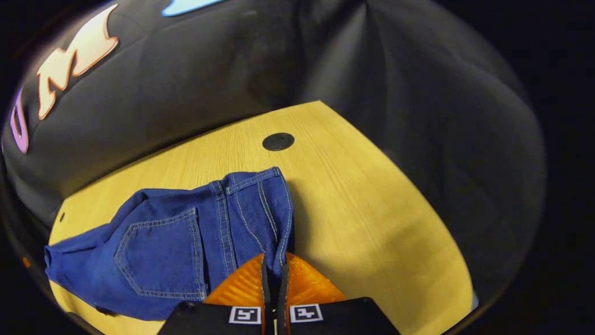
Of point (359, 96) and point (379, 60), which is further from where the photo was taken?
point (359, 96)

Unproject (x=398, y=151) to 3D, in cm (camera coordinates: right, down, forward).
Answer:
(26.1, -4.9, 42.3)

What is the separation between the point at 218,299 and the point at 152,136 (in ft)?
1.438

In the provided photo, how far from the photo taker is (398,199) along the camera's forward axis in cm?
22.9

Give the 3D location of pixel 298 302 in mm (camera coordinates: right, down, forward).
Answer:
(3, 76, 68)

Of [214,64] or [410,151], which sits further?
[410,151]

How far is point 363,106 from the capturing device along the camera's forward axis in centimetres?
39.9

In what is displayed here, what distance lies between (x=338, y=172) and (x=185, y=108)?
0.347m

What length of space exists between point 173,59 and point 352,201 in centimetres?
44.3

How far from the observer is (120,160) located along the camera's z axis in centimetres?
32.0

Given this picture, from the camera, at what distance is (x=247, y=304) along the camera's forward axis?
63 millimetres

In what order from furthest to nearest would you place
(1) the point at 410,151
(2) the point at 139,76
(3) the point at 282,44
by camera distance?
(1) the point at 410,151, (3) the point at 282,44, (2) the point at 139,76

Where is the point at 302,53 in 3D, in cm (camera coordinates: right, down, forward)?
(2.2, -31.1, 36.2)

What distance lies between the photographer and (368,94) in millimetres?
372

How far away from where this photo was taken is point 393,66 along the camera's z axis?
29.4 cm

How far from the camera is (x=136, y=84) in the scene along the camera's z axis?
0.773ft

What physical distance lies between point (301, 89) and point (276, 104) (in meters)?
0.076

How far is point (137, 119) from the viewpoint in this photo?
283 mm

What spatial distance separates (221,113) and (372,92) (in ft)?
1.155

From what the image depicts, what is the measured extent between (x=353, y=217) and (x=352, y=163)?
0.352 feet

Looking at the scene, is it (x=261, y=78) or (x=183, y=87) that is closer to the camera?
(x=183, y=87)

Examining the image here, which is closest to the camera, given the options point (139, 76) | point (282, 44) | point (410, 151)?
point (139, 76)

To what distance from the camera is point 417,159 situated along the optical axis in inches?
16.38
